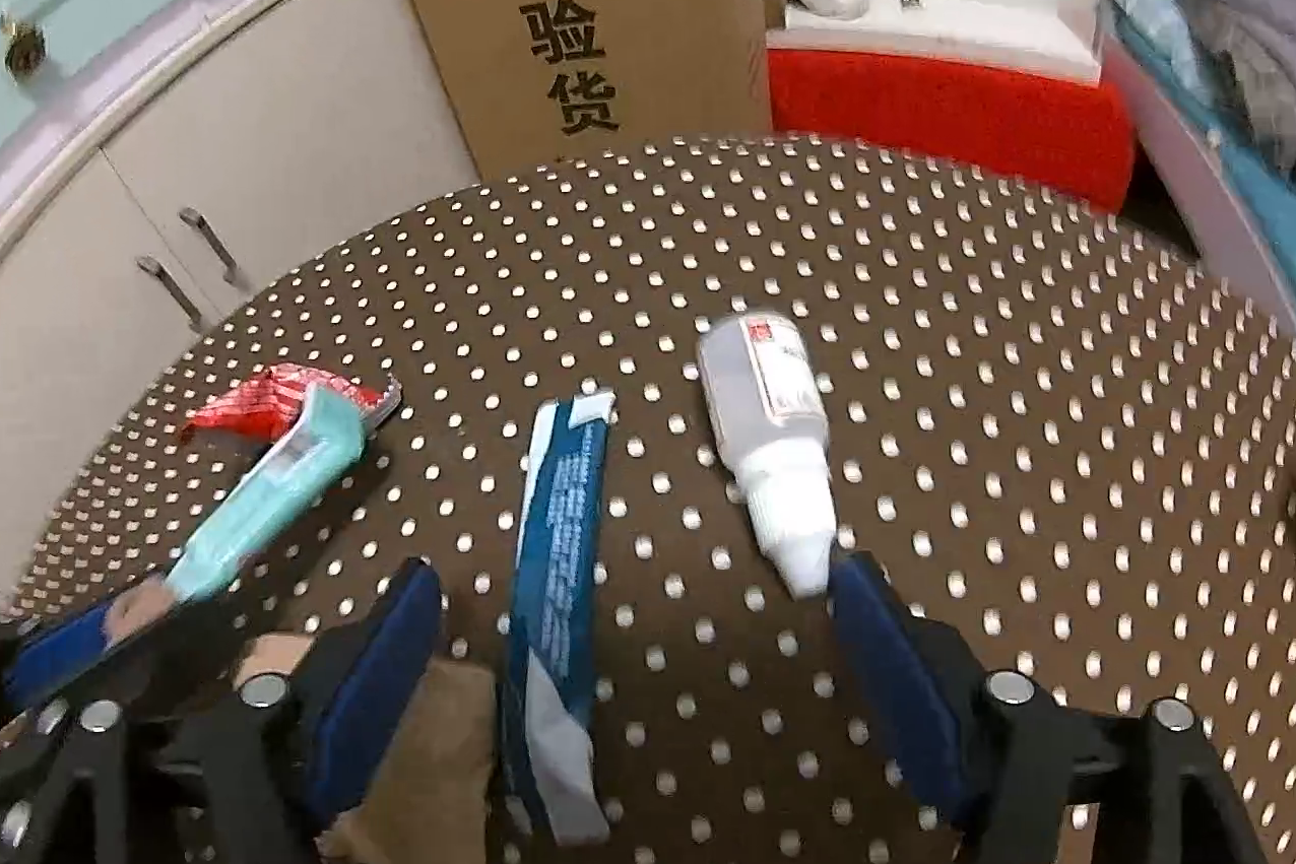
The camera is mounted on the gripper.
Against the brown paper scrap, is the blue wrapper seen at x=560, y=577 down or up in the picture?
=> up
Is the brown paper scrap farther from the camera than the red wrapper seen at x=260, y=399? Answer farther if so, closer if not.
=> closer
The red wrapper seen at x=260, y=399 is where the blue wrapper seen at x=560, y=577 has to end up. Which way does it move, left or right?
=> left
